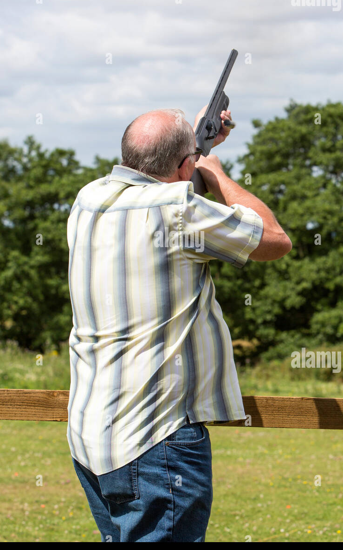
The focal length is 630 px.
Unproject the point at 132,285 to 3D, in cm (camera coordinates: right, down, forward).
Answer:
(-13, 3, 210)

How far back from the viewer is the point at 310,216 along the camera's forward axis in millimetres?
28657

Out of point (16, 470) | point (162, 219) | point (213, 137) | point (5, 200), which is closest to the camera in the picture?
point (162, 219)

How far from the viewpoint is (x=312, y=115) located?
30.5 m

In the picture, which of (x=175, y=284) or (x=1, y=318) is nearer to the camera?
(x=175, y=284)

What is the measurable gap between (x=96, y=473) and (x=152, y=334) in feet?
1.63

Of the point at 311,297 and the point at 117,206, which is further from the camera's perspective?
the point at 311,297

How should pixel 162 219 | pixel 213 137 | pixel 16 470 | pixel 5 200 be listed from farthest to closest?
pixel 5 200, pixel 16 470, pixel 213 137, pixel 162 219

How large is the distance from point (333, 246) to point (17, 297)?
47.8 feet

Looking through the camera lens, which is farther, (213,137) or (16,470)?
(16,470)

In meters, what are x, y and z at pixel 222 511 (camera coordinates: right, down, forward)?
(0.60, 2.79, 7.53)

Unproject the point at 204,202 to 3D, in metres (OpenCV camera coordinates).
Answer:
(0.11, -0.24, 2.08)

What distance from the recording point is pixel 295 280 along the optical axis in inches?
1125

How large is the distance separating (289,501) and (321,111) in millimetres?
25378

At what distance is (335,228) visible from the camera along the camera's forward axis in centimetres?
2869

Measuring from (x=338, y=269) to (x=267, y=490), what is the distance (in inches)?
812

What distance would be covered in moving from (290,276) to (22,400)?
2650 centimetres

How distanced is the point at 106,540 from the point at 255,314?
2722 cm

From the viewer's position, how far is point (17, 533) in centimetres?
639

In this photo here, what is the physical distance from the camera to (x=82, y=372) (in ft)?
7.27

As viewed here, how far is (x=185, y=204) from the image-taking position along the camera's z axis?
6.74ft

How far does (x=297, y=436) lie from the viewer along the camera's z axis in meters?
14.3

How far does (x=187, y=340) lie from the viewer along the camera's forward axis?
2120 millimetres
